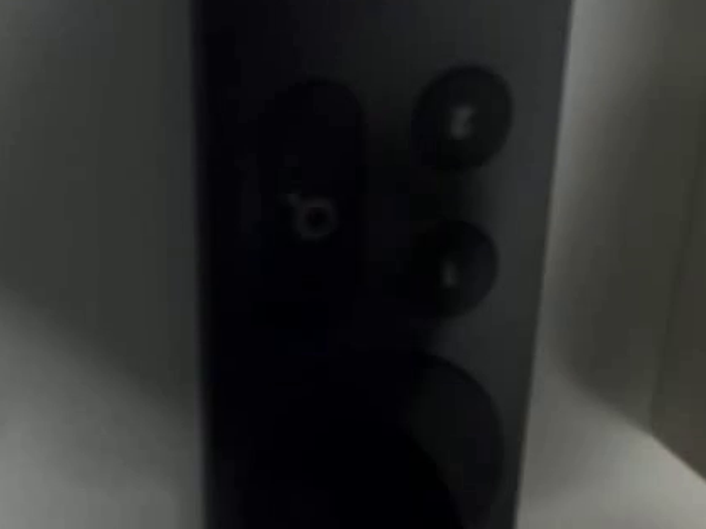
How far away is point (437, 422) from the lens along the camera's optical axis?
0.547 ft

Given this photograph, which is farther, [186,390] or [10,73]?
[186,390]

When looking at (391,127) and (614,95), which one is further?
(614,95)

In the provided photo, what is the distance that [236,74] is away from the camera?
0.472ft

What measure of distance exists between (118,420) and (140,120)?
0.132ft

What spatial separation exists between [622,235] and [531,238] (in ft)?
0.073

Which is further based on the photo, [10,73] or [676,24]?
[676,24]

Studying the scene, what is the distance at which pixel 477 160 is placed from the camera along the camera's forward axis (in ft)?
0.515

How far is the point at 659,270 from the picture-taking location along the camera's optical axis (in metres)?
0.185

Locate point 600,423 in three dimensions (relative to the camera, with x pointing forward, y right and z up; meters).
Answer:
(0.190, 0.036, -0.024)

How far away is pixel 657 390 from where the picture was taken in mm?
192

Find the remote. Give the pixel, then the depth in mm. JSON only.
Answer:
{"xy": [385, 10], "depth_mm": 147}

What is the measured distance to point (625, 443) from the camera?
0.634 feet

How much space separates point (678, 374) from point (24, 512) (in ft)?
0.314

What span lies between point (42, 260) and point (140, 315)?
1.5 cm

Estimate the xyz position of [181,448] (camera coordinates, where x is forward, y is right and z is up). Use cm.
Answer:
(16.7, -2.4, -2.5)

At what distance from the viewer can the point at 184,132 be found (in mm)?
152

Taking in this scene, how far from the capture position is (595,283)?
7.16 inches
